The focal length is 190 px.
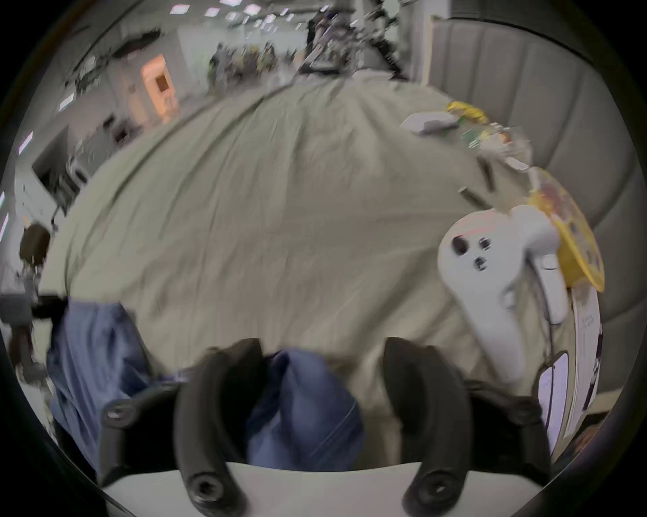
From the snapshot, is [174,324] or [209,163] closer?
[174,324]

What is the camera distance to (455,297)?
0.109 metres

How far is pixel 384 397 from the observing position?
8.8 centimetres

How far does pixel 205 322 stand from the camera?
114mm

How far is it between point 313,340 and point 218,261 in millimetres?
96

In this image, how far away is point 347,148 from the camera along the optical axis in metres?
0.207

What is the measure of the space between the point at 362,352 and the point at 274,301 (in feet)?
0.211

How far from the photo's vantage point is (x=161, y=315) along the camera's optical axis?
0.116 meters

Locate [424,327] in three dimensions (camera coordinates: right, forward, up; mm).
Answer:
(65, 107, -44)

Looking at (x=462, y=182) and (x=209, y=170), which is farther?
(x=209, y=170)

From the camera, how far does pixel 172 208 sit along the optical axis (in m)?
0.177

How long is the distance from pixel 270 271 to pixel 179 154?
12.91 inches

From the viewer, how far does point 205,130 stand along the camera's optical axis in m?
0.299

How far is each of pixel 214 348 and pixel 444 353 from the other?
0.151 metres

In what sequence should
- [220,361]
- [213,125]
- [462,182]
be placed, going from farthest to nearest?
[213,125], [462,182], [220,361]

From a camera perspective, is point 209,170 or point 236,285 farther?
point 209,170

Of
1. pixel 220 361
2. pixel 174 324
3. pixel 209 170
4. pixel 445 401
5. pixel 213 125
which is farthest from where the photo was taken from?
pixel 213 125

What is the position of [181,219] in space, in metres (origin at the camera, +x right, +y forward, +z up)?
(-0.153, 0.166, 0.042)

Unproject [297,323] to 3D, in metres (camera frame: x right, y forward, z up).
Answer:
(-0.016, 0.114, -0.040)

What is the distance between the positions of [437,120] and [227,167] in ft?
1.133

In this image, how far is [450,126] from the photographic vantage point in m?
0.257

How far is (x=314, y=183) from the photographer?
0.176 metres

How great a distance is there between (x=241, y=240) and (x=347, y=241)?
85mm
